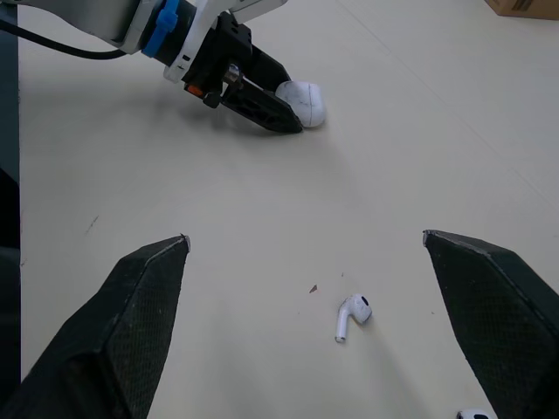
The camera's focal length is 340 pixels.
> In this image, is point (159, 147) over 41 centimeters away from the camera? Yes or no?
no
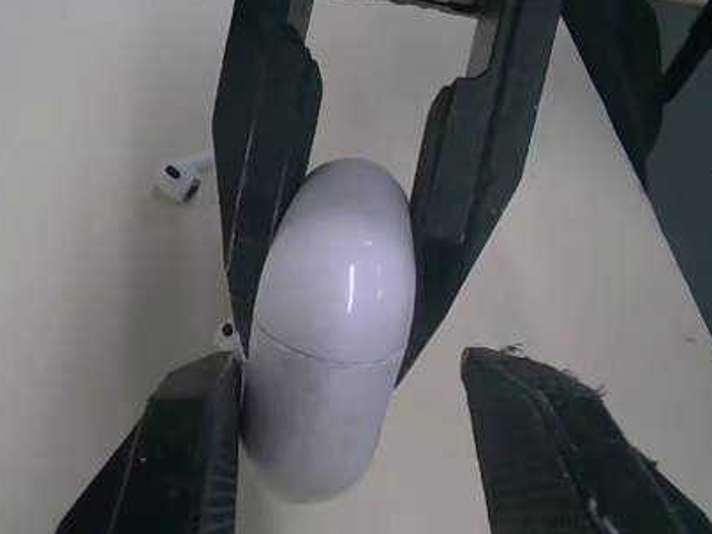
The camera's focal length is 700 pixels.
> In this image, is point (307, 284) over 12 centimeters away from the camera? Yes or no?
no
